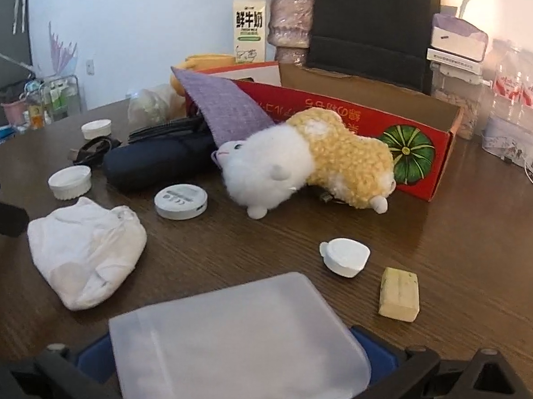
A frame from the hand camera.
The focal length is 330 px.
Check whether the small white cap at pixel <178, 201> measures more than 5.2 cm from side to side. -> no
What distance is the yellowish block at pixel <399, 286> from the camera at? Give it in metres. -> 0.178 m
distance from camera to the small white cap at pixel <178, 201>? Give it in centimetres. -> 25.1 cm
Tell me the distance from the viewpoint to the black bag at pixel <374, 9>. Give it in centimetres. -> 48.3 cm
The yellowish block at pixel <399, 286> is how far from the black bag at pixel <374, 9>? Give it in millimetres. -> 600 mm
